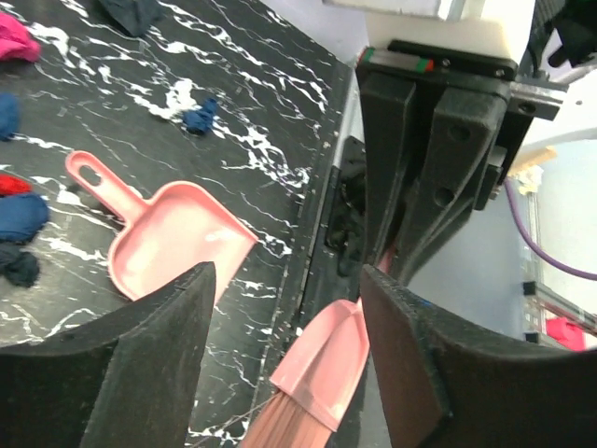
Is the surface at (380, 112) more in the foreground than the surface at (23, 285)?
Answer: yes
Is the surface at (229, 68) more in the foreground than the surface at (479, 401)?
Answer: no
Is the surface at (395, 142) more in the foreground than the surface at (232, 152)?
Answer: yes
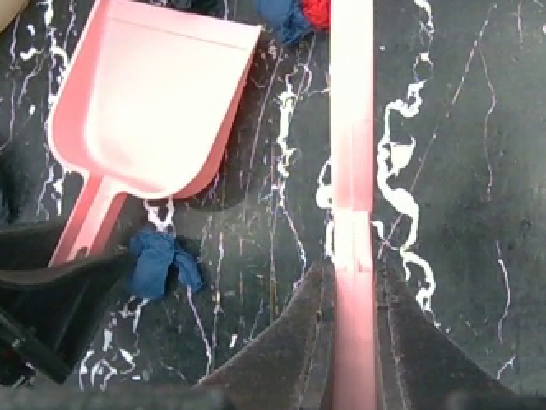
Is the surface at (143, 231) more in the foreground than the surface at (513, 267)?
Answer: no
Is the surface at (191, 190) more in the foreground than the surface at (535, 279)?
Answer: no
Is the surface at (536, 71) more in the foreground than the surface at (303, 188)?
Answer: yes
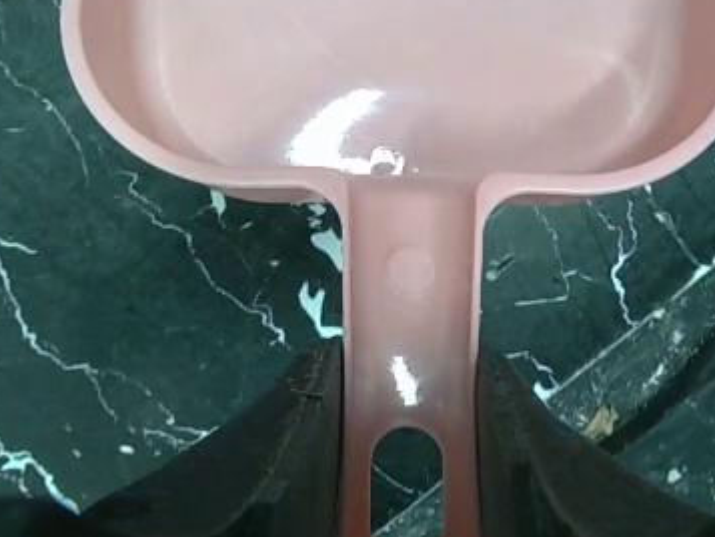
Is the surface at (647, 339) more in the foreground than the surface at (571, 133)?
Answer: no
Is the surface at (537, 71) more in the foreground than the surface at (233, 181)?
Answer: no
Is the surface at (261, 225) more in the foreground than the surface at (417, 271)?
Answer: no
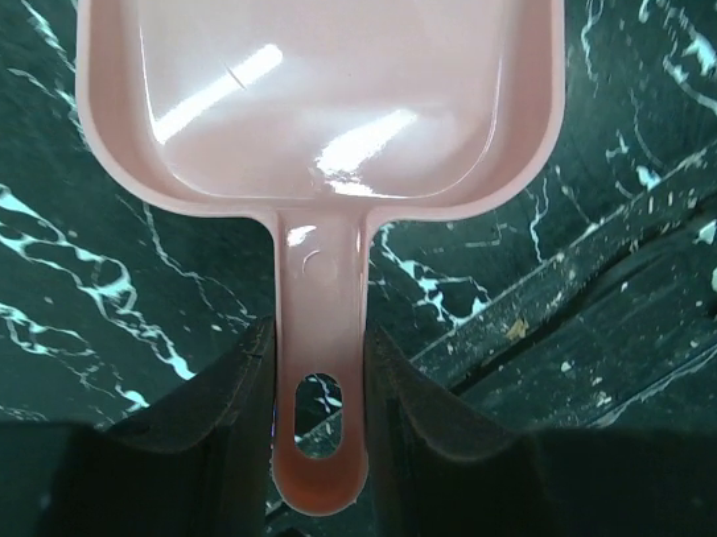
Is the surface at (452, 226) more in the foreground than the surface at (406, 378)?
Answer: no
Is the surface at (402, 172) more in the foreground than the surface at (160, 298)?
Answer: yes
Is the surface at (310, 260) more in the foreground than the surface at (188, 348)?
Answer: yes
